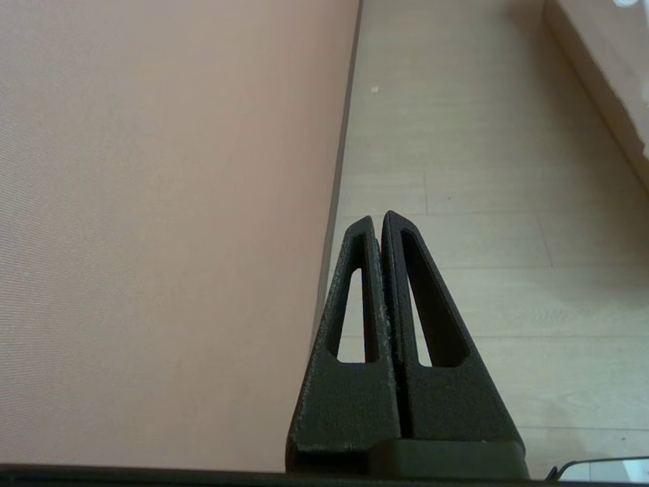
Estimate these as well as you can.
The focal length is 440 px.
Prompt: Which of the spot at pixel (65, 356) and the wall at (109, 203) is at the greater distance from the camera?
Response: The wall at (109, 203)

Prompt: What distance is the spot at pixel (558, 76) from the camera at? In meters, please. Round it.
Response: 1.60 meters

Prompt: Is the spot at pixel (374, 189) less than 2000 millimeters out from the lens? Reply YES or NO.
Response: YES

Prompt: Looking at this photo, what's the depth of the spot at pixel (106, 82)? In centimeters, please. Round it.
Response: 33 centimeters

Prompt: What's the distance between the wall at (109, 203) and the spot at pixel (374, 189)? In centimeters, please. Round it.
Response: 109 centimeters

